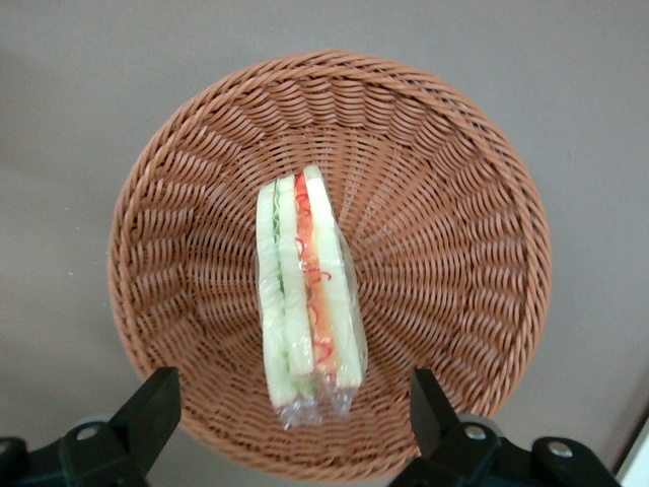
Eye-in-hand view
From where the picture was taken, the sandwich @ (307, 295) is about 21.5 cm away.
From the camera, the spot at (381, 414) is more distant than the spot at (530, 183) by 6.5 cm.
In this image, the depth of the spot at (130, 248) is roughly 26.5 cm.
